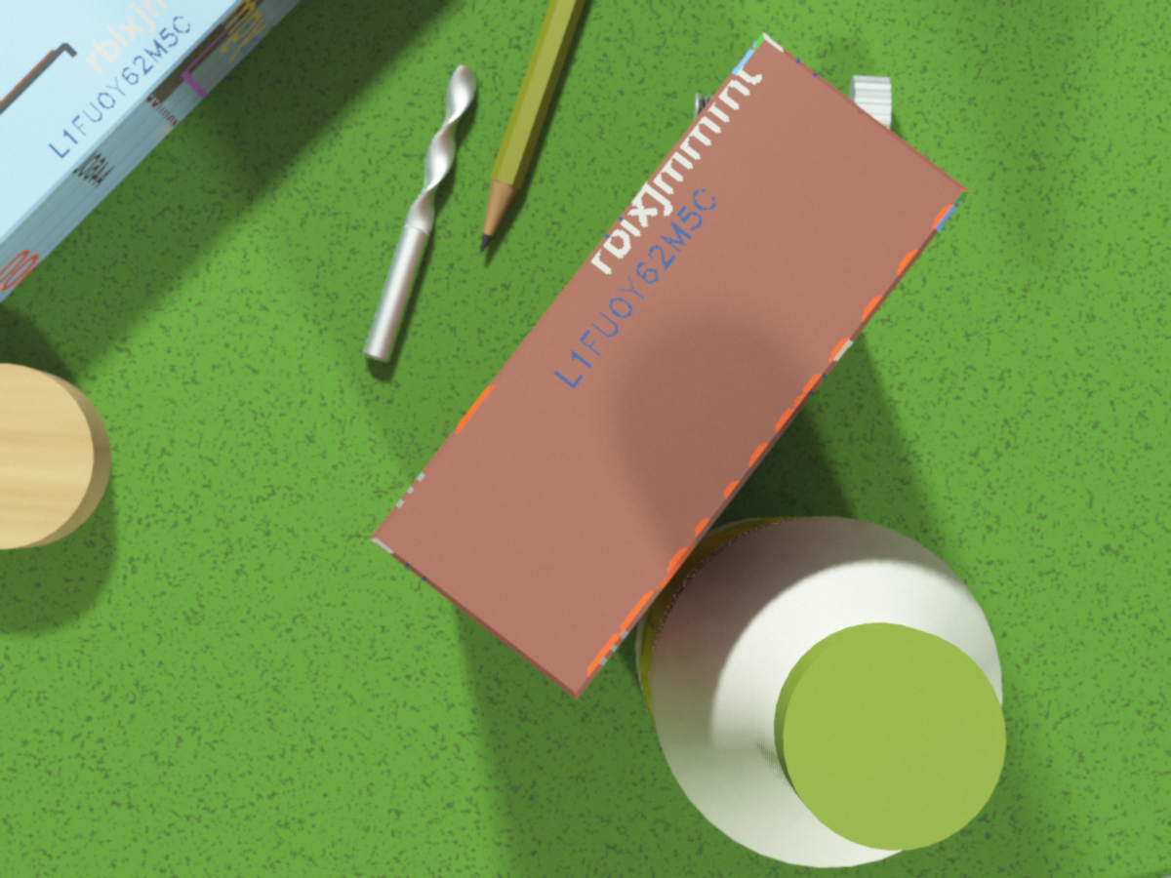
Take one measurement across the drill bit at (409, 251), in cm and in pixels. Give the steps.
Actual span ~ 6.9 cm
Edge pixels: (375, 359), (468, 68)
Apparent span = sqrt((468 - 375)**2 + (359 - 68)**2) = 305 px
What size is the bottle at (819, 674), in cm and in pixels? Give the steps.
Actual span ~ 6.0 cm
Edge pixels: (785, 517), (861, 862)
Apparent span = sqrt((861 - 785)**2 + (862 - 517)**2) = 353 px
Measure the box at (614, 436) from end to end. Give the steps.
Actual span ~ 9.9 cm
Edge pixels: (473, 619), (866, 112)
Apparent span = sqrt((866 - 473)**2 + (619 - 112)**2) = 641 px
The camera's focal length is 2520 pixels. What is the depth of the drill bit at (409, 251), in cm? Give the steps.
Distance from the camera = focal length * actual span / apparent span = 2520 * 6.9 / 305 = 57.0 cm
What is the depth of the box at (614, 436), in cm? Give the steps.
Distance from the camera = focal length * actual span / apparent span = 2520 * 9.9 / 641 = 38.9 cm
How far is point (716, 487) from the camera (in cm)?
38.9
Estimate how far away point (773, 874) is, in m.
0.568
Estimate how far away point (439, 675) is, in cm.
56.9
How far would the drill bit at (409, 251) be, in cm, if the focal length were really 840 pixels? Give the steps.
Distance from the camera = focal length * actual span / apparent span = 840 * 6.9 / 305 = 19.0 cm
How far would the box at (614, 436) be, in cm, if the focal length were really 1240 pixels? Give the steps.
Distance from the camera = focal length * actual span / apparent span = 1240 * 9.9 / 641 = 19.2 cm
